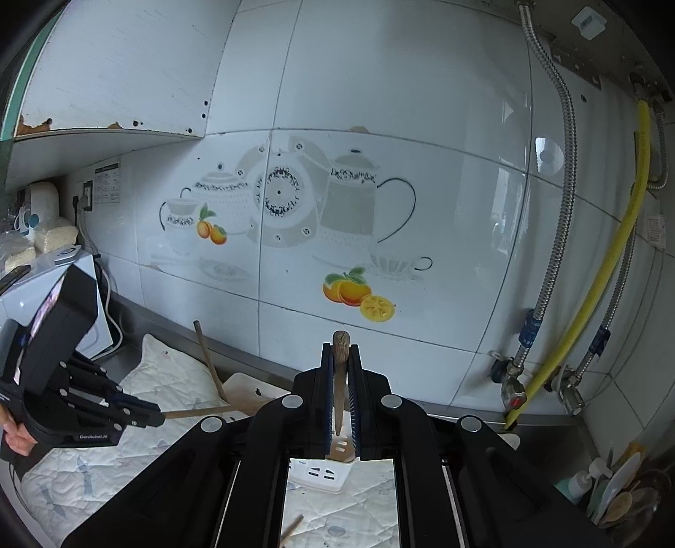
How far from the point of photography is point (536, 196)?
234 millimetres

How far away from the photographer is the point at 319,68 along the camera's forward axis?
247 millimetres

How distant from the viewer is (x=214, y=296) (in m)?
0.408

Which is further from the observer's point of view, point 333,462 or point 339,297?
point 339,297

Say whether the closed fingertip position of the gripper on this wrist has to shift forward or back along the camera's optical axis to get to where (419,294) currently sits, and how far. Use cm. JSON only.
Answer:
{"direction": "forward", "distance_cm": 18.8}

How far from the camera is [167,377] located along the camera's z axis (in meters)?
0.445

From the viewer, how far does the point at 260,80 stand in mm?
267

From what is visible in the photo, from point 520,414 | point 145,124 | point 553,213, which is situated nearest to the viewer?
point 145,124

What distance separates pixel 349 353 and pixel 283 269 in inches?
10.21

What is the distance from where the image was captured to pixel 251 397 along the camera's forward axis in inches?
13.36

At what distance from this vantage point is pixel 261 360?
0.420m

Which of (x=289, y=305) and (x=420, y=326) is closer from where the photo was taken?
(x=420, y=326)

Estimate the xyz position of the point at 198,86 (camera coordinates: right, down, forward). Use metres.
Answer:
(-0.202, -0.295, 0.255)

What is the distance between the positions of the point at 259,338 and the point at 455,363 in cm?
31.0

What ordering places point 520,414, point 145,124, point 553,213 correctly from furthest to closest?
point 520,414 → point 553,213 → point 145,124

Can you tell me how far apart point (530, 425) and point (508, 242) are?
325 millimetres

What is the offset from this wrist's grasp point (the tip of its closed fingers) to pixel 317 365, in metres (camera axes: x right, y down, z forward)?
(-0.032, 0.088, 0.270)

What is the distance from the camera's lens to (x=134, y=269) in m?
0.458

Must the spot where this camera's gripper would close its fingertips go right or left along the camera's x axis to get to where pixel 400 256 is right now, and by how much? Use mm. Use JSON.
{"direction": "right", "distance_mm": 77}

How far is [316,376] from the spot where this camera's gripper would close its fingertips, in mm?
37

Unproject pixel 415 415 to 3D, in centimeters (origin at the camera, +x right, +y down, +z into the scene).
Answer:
(2.5, 4.0, 7.2)

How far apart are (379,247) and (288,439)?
0.887 feet

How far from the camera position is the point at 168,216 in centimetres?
38.1

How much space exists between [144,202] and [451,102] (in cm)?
54.1

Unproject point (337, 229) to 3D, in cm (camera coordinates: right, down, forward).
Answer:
(0.1, -7.1, 31.8)

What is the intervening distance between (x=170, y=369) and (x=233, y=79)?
555 millimetres
